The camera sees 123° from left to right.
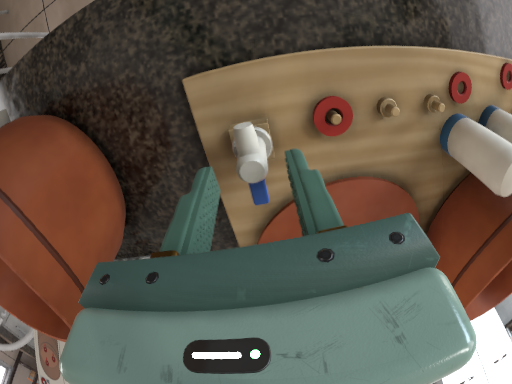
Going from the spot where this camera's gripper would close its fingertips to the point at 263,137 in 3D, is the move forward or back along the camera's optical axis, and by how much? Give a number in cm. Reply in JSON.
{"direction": "forward", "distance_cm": 2.9}

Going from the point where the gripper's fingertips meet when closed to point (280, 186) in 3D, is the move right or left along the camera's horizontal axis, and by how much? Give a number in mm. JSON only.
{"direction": "right", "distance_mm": 27}

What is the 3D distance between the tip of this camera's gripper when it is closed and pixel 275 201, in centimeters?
9.6

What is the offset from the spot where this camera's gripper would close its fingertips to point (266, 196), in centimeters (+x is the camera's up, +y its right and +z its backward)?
(-1.6, 1.1, -2.2)

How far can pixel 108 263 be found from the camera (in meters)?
0.072

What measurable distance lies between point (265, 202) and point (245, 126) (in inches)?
2.35

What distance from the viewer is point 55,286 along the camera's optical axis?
11.5 centimetres

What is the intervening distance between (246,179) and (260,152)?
0.020 meters

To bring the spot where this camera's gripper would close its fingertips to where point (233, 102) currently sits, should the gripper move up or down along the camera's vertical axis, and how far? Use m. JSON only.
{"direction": "up", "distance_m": 0.060}

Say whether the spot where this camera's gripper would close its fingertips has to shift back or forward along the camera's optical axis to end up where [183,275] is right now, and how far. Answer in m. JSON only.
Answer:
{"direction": "back", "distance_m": 0.089}

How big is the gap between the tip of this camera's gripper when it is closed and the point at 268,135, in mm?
44

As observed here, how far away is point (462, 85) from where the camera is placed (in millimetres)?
164

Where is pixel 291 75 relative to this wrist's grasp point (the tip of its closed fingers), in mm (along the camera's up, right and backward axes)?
(80, 31, -21)

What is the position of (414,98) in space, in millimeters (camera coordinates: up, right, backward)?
(88, 149, -178)

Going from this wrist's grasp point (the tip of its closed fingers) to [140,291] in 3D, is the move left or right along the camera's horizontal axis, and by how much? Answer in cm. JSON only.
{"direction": "left", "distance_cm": 3.1}

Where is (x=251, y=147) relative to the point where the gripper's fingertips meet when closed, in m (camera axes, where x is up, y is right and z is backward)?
(0.015, 0.000, 0.003)

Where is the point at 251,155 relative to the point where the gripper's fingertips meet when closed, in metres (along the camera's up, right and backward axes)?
(0.010, 0.000, 0.003)

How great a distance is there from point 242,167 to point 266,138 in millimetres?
44

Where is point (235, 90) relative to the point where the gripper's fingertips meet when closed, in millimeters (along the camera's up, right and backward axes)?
(69, -13, -28)

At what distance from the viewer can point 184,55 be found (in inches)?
6.75
